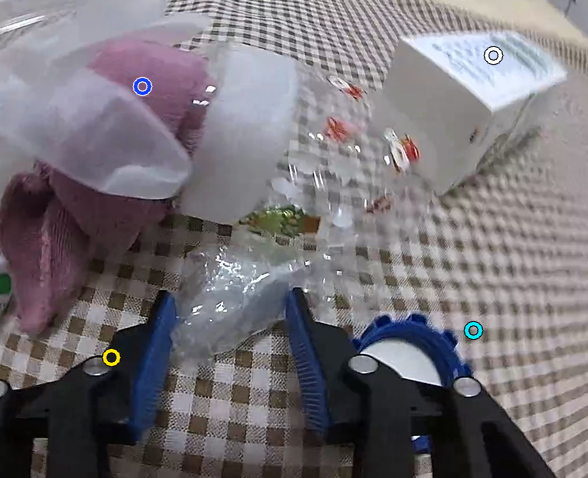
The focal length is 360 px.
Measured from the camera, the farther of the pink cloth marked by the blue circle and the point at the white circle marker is the point at the white circle marker.
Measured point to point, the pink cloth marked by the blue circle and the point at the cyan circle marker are 0.17 m apart.
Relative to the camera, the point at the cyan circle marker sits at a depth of 0.15 m.
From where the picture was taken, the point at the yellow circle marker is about 0.08 m away.
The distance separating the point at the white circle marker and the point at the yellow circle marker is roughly 0.26 m.
